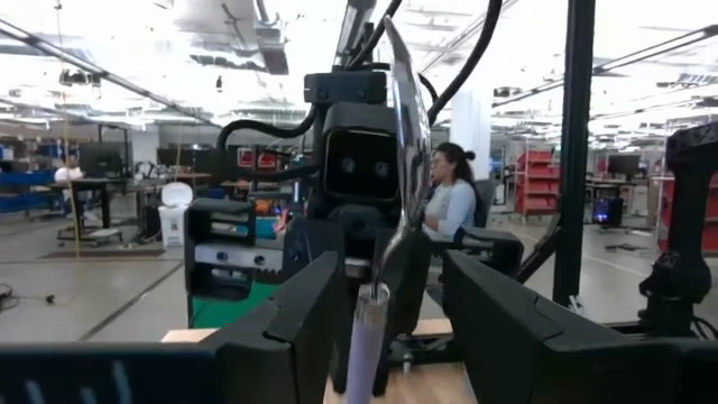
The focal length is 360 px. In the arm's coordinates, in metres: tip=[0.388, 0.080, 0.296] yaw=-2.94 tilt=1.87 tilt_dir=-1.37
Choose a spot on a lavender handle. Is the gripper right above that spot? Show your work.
Lavender handle: pixel (370, 313)
Going straight down, the gripper lands at: (395, 268)
Offset right in the picture ≈ -0.006 m
Offset up in the picture ≈ 0.025 m, ignoring height (the point only appears below the landing spot because of the viewpoint)
Picture right, in the arm's axes = (cos(yaw), sin(yaw)) = (cos(-2.94), sin(-2.94)) = (-0.980, -0.200)
Picture up, in the arm's axes = (-sin(yaw), cos(yaw)) = (0.200, -0.980)
Move = offset right × picture right + offset up × picture up = -0.006 × (-0.980, -0.200) + 0.025 × (0.200, -0.980) = (0.011, -0.023) m
New position = tip + move = (0.388, 0.080) + (0.011, -0.023) = (0.399, 0.057) m
Distance to move = √(0.011² + (-0.023)²) = 0.025 m
Lined up (within 0.02 m)? 0.025 ≥ 0.02, so no
